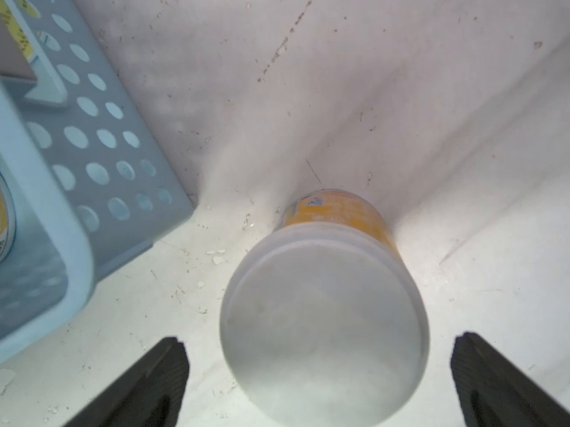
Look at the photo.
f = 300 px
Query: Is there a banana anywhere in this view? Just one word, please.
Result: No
Query: width of the object at column 324, row 335 (millimetres)? Return JSON.
Result: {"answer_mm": 66}
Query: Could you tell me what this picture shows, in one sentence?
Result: A container with a pale round top and an orange side stands on a scuffed whitish surface beside a light blue plastic basket, with dark gripper tips at the bottom edge.
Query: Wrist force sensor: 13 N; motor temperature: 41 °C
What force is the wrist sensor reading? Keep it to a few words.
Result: 13 N
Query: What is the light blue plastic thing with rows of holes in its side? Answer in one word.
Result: Basket
